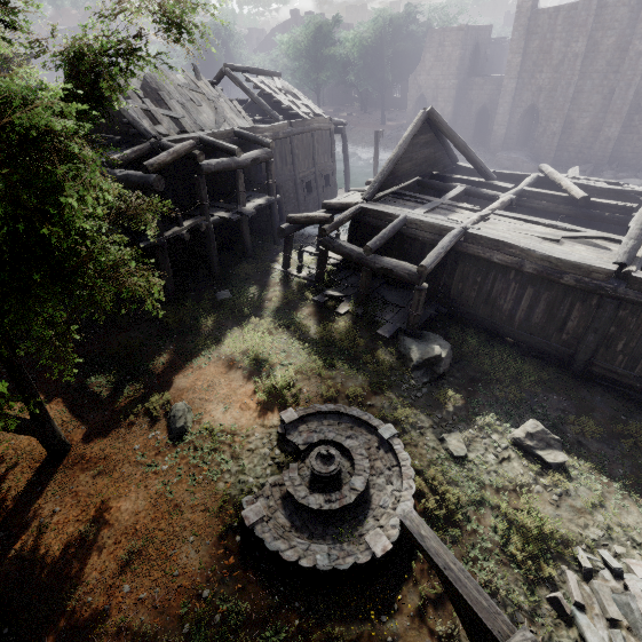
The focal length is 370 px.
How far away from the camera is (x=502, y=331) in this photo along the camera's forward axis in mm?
13431

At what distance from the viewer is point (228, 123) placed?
19339 millimetres

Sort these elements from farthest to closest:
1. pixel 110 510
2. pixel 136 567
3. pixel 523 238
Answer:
pixel 523 238
pixel 110 510
pixel 136 567

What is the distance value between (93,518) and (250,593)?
4.07 metres

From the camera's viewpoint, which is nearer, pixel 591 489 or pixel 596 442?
pixel 591 489

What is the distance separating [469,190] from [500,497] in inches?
514

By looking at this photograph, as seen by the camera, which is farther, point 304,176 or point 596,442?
point 304,176

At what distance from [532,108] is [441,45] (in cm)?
1146

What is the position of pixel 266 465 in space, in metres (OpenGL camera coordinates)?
(-1.44, -3.71, -9.64)

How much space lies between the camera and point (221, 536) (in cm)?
827

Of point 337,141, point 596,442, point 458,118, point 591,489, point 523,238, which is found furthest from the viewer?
point 337,141

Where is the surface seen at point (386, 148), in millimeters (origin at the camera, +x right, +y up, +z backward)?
(7724, 20703, -42983)

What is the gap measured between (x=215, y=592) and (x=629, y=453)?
421 inches

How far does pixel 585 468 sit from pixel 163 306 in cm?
1485

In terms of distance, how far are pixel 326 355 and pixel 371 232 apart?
5961 millimetres

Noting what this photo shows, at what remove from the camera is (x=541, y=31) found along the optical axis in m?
31.2

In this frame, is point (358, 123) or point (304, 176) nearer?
point (304, 176)

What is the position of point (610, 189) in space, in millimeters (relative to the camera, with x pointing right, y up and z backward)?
(13092, 6006, -16701)

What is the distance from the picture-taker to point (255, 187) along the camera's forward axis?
67.3 feet

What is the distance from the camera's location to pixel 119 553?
7.97 metres

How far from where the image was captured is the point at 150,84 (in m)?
17.3

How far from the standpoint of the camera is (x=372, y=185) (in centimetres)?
1573

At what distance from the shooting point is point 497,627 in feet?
10.8
